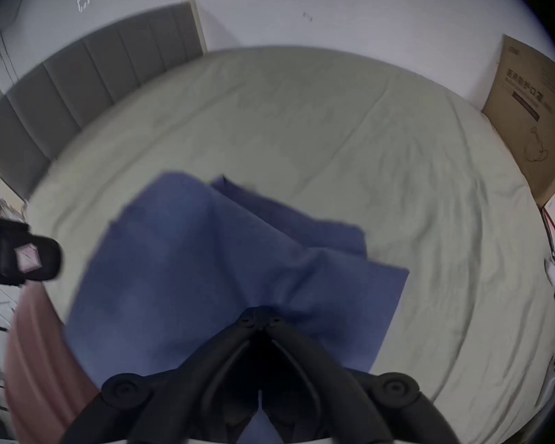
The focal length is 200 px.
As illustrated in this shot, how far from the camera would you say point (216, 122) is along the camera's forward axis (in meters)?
0.271

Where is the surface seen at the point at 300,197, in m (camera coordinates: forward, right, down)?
(0.187, 0.023, -0.023)

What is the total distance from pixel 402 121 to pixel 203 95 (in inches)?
15.59

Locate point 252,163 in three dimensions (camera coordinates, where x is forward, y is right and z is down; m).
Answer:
(0.215, -0.028, -0.067)

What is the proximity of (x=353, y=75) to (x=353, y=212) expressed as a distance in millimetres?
455

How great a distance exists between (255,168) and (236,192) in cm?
3.8

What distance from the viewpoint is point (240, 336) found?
2.90 inches

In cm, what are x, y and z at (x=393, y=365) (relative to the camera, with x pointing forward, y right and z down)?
(10.6, 9.2, 10.6)

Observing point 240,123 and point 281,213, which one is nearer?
point 281,213

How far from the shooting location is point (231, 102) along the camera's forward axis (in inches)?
12.18

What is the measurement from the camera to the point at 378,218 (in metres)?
0.173

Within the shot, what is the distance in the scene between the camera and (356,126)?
0.835 feet

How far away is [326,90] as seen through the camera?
0.329 m

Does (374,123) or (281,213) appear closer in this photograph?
(281,213)

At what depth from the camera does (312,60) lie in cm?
48.6

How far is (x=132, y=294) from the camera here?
0.513 feet

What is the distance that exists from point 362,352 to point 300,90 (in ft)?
1.352

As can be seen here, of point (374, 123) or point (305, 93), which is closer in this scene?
point (374, 123)

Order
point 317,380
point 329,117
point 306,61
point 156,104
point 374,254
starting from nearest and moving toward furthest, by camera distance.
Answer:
point 317,380 < point 374,254 < point 329,117 < point 156,104 < point 306,61

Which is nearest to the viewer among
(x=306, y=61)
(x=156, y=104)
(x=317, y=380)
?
(x=317, y=380)

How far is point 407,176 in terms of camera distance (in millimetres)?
203

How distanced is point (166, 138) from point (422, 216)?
0.363 m

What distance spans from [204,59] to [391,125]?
2.723ft
